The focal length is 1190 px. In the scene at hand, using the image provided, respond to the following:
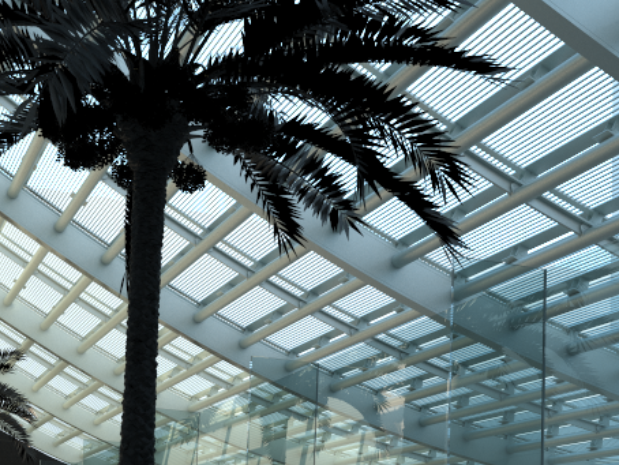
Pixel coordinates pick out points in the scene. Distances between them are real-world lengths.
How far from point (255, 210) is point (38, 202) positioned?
252 inches

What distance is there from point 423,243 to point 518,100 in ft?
12.0

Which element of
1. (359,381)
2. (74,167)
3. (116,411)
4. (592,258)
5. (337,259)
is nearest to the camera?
(592,258)

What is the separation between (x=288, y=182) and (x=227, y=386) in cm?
1420

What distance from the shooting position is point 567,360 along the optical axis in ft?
18.6

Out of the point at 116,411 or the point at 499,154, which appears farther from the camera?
the point at 116,411

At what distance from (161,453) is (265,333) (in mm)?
9461

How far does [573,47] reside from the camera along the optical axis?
10.3 meters

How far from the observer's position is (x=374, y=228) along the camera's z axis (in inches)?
632

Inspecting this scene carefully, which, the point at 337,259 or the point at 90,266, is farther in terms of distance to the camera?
the point at 90,266

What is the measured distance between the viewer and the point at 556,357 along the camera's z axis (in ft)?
18.8

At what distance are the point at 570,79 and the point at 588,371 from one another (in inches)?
242

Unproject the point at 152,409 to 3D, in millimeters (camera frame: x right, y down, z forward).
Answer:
(-1135, 1265, 8464)

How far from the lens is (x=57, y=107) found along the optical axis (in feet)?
23.3

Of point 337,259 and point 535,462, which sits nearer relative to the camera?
point 535,462

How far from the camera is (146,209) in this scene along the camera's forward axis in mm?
8856

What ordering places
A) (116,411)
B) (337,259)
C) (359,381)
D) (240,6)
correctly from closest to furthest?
(359,381), (240,6), (337,259), (116,411)

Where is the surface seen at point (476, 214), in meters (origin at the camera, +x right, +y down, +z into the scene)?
(1.90, -0.18, 14.02)

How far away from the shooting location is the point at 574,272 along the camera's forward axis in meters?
5.74

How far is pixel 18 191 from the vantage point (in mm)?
20093

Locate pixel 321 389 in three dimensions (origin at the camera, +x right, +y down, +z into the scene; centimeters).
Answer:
(8, 110, 837)

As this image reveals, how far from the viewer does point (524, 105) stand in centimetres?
1180

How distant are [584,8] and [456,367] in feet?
17.6
